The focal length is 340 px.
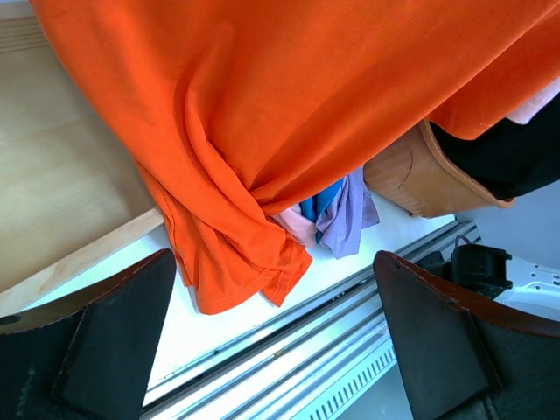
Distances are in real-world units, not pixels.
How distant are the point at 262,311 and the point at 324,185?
187mm

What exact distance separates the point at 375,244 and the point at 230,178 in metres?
0.335

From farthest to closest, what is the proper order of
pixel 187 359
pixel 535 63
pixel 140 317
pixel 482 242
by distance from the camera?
1. pixel 482 242
2. pixel 187 359
3. pixel 535 63
4. pixel 140 317

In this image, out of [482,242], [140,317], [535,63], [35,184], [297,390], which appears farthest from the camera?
[482,242]

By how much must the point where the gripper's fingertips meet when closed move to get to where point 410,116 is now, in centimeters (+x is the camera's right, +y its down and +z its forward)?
(10.0, -9.2, 10.7)

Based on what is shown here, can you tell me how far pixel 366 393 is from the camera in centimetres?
49.2

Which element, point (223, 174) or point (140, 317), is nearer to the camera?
point (140, 317)

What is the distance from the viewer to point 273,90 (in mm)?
273

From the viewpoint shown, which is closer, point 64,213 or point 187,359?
point 64,213

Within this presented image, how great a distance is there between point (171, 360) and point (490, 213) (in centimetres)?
77.4

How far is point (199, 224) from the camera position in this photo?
0.342 metres

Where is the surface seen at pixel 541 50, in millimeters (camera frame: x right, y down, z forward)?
(172, -108, 224)

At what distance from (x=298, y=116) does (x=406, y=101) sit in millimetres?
89

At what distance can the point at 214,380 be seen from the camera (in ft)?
1.218

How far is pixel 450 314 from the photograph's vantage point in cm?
8.5

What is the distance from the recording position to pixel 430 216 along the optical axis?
2.133 ft

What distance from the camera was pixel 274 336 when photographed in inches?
17.13

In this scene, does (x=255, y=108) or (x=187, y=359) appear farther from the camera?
(x=187, y=359)

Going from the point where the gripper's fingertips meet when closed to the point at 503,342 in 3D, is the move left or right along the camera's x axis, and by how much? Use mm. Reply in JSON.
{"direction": "right", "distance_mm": 45}

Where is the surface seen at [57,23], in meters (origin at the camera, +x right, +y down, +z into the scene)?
(-0.138, -0.117, 0.208)

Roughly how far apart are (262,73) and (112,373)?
0.754 feet

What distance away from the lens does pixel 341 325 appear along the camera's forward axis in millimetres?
498

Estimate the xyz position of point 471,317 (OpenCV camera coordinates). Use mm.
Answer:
(43, 24, 77)

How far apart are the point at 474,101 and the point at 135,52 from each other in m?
0.261

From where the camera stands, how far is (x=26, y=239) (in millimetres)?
302

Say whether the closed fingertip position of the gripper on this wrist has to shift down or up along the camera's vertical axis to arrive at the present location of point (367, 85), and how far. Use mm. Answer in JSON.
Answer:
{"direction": "up", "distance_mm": 116}

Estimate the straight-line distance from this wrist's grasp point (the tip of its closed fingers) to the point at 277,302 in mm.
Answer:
300
